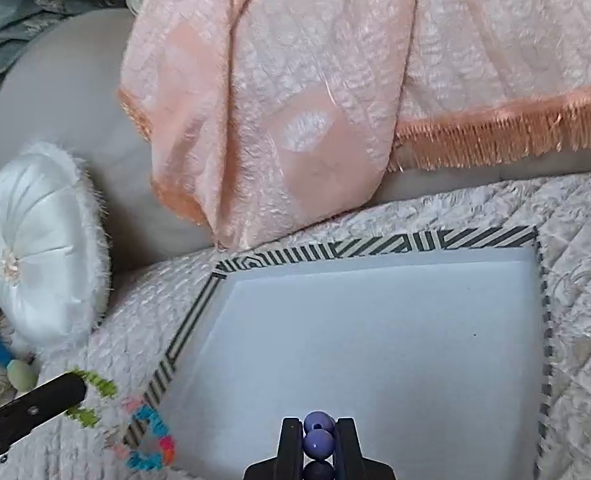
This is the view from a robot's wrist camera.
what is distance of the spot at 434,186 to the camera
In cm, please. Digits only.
39.9
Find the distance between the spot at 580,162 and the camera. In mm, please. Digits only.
320
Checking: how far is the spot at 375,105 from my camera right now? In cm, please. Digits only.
34.4
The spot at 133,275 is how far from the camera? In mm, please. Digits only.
687
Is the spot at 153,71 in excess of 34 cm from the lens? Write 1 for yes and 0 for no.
1
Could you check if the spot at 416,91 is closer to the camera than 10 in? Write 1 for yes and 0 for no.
0
